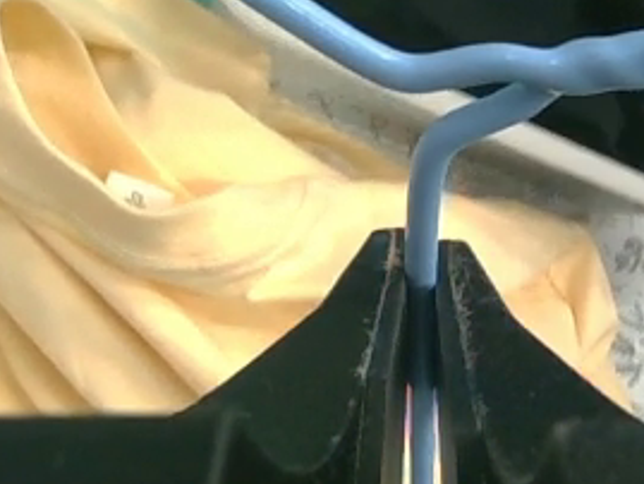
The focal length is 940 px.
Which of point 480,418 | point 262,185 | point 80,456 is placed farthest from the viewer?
point 262,185

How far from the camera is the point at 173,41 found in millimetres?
387

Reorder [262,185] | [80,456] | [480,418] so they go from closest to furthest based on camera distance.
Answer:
[80,456] < [480,418] < [262,185]

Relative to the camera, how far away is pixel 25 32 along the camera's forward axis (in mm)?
335

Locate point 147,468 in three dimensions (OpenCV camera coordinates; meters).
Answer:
(-0.007, 0.009, 0.039)

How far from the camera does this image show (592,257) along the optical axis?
485mm

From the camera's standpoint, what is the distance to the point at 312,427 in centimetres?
7.8

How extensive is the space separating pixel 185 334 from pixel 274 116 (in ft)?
0.431

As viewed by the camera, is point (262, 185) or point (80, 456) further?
point (262, 185)

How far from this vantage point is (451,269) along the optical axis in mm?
124

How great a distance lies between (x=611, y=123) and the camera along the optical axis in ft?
1.488

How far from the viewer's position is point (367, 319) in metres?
0.108

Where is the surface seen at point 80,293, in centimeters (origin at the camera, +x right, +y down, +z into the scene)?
(-8.4, 1.7, 34.6)

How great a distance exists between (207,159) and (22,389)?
0.110 meters

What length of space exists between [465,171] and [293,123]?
11.5cm

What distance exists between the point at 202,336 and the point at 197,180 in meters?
0.058

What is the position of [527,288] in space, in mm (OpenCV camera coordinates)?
(103, 23, 464)

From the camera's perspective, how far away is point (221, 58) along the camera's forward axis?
398mm

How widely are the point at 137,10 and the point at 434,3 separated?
5.27 inches

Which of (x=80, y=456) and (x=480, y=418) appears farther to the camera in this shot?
(x=480, y=418)

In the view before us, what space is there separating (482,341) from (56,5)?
30.0cm

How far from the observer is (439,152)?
0.345 ft
